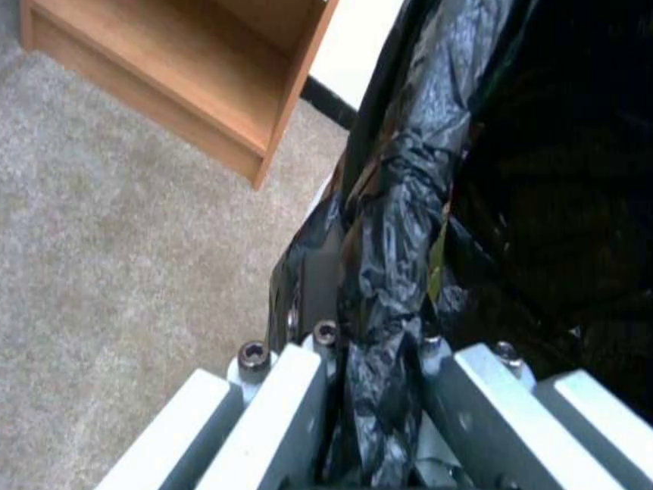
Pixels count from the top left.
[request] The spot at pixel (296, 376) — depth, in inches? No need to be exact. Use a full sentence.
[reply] The spot at pixel (296, 376) sits 3 in from the camera.
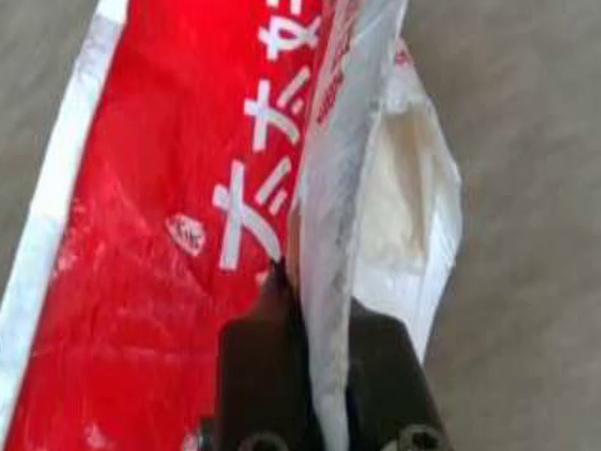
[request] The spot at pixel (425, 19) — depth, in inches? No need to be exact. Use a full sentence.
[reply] The spot at pixel (425, 19) sits 8 in from the camera.
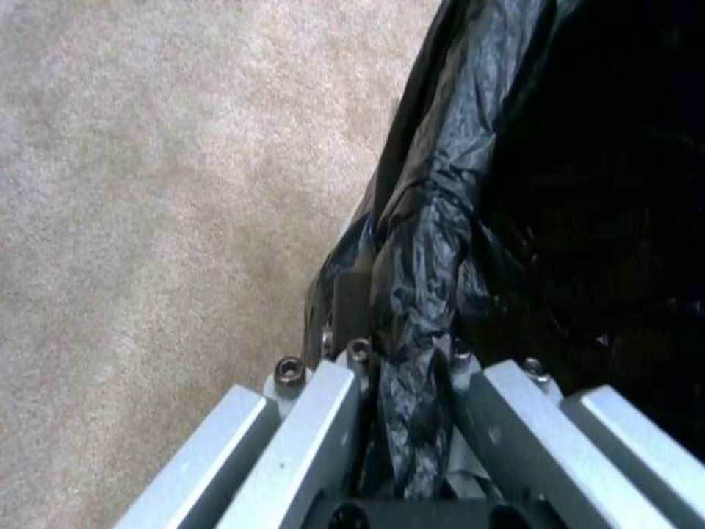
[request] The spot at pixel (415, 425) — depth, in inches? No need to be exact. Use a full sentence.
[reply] The spot at pixel (415, 425) sits 4 in from the camera.
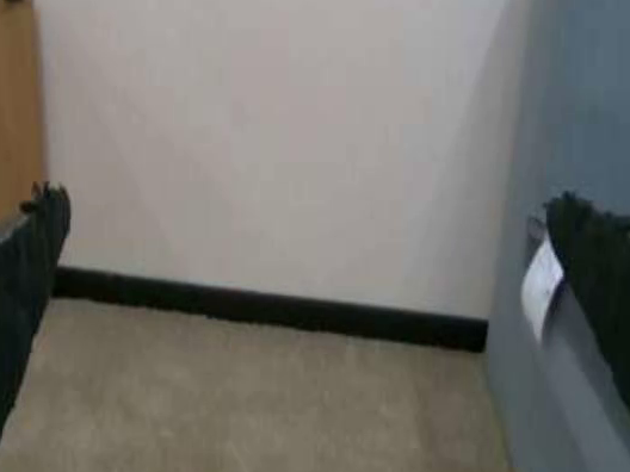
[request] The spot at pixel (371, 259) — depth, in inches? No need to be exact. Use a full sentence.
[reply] The spot at pixel (371, 259) sits 41 in from the camera.
